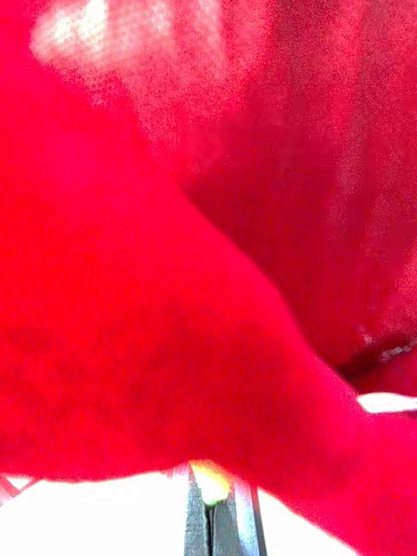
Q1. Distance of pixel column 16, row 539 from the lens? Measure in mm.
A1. 679 millimeters

